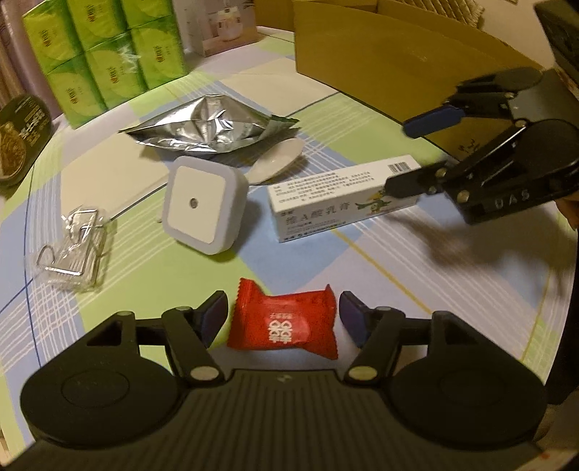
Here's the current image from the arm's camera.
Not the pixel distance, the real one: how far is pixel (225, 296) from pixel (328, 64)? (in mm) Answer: 334 mm.
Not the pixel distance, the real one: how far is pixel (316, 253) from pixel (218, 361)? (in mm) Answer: 103 mm.
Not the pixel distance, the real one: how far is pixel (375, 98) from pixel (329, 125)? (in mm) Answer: 77 mm.
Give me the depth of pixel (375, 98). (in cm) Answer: 29.7 cm.
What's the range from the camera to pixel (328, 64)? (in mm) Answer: 320 mm.
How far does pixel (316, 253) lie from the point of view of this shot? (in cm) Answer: 19.9 cm.
